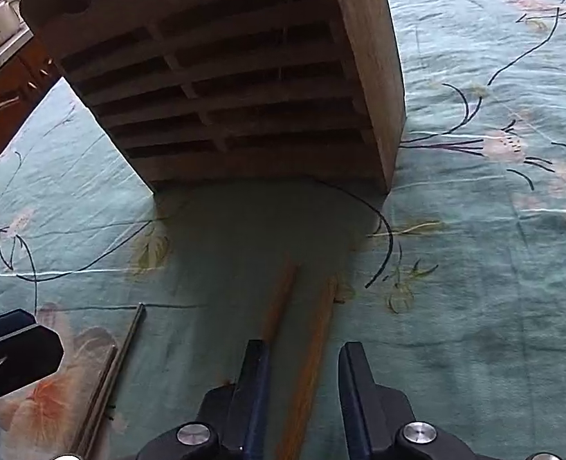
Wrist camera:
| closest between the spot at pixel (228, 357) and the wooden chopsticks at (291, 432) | wooden chopsticks at (291, 432) |
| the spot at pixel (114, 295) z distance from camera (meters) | 0.19 |
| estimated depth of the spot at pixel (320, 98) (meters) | 0.14 |
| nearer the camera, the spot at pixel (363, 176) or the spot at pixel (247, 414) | spot at pixel (247, 414) |
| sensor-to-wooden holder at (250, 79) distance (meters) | 0.15 |
